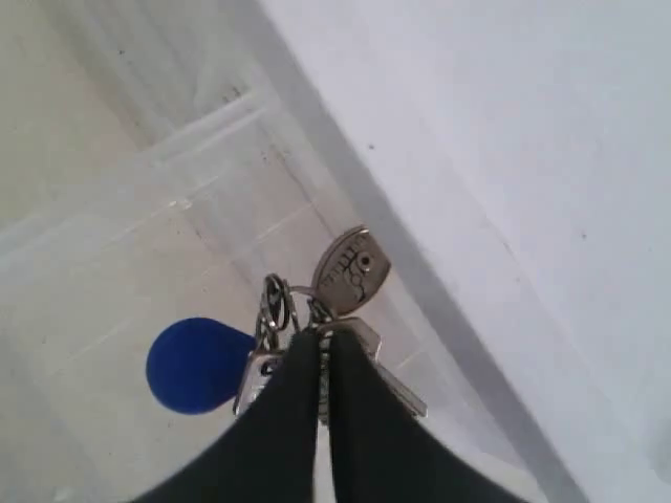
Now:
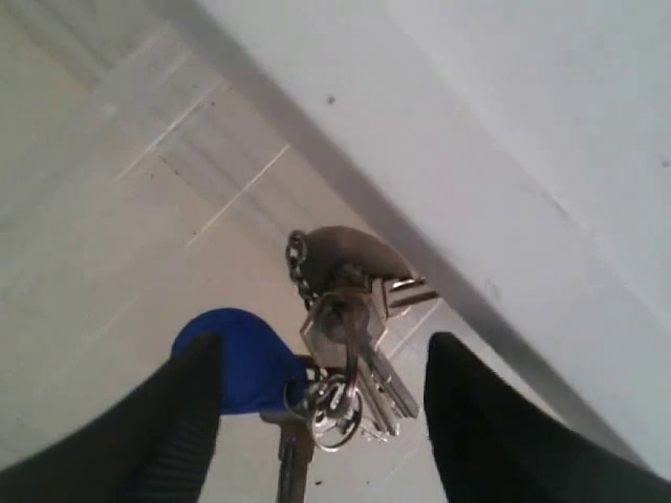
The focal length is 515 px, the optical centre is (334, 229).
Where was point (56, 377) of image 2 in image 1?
[34, 392]
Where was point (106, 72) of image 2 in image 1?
[154, 134]
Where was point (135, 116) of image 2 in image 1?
[169, 174]
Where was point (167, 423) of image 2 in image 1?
on the gripper
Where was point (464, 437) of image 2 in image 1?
on the gripper
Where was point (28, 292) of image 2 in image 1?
[33, 306]
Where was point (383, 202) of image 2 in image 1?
[387, 207]
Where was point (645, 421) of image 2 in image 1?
[553, 411]
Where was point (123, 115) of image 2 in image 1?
[158, 171]
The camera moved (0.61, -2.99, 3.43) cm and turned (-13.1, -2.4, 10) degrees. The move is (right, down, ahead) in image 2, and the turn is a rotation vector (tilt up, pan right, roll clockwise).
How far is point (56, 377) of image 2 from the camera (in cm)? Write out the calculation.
Same point in image 1: (34, 392)
Lens distortion: small
Corrected for the turn = (34, 392) rotated by (13.1, 2.4, -10) degrees = (97, 311)
Parallax in y = 311 − 377 = -66 px
Pixels from centre = 311 − 229 = 82 px
Depth = (focal length × move down − pixels from centre × move ahead) / parallax = (515 × (-2.99) − 82 × 3.43) / (-66) = (-1539.85 − 281.26) / (-66) = -1821.11 / (-66) = 27.6 cm
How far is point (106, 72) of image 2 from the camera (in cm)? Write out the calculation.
Same point in image 1: (154, 134)
Lens distortion: small
Corrected for the turn = (154, 134) rotated by (13.1, 2.4, -10) degrees = (142, 41)
Parallax in x = 142 − 106 = 36 px
Pixels from centre = 142 − 334 = -192 px
Depth = (focal length × move right − pixels from centre × move ahead) / parallax = (515 × 0.61 − (-192) × 3.43) / 36 = (314.15 − (-658.56)) / 36 = 972.71 / 36 = 27.0 cm
